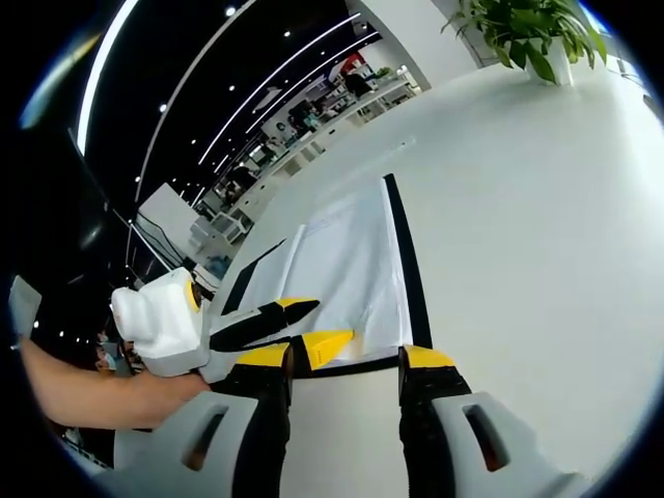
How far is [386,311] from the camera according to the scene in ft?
0.582

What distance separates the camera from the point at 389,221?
10.69 inches

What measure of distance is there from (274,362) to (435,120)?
567 mm

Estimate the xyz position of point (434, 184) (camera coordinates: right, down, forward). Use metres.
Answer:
(0.127, -0.095, 0.270)

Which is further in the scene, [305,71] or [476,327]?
[305,71]

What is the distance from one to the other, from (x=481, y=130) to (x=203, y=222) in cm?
413.8

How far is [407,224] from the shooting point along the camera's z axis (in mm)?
252

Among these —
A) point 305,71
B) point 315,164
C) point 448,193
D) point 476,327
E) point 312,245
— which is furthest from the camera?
point 305,71

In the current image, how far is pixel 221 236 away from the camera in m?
3.193

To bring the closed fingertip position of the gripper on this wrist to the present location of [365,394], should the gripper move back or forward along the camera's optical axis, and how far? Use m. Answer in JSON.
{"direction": "forward", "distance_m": 0.023}

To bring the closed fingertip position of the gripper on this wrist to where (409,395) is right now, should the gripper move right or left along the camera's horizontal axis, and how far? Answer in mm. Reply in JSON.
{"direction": "right", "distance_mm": 23}

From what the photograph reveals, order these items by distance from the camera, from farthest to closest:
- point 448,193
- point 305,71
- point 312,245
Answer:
point 305,71, point 312,245, point 448,193

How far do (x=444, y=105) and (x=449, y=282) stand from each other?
57.7cm

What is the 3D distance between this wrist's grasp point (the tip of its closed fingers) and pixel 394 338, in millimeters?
48

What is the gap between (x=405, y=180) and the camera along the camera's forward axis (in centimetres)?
32.6

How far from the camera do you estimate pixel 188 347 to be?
0.115 meters

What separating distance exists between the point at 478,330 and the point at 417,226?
0.466 feet

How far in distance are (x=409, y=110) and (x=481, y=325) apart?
77.4cm

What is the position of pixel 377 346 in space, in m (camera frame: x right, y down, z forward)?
(0.028, 0.073, 0.161)

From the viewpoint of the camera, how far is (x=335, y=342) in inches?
6.82

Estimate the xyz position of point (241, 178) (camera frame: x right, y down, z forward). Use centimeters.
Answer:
(-225.8, -168.9, 438.0)

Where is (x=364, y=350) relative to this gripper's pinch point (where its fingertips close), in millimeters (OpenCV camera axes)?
(15, 17, 42)

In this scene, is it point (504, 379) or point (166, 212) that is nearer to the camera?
point (504, 379)

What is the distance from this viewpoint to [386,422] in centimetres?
12.1

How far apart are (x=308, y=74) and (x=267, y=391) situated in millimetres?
6832

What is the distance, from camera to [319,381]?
18.5 centimetres

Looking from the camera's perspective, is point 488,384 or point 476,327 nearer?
point 488,384
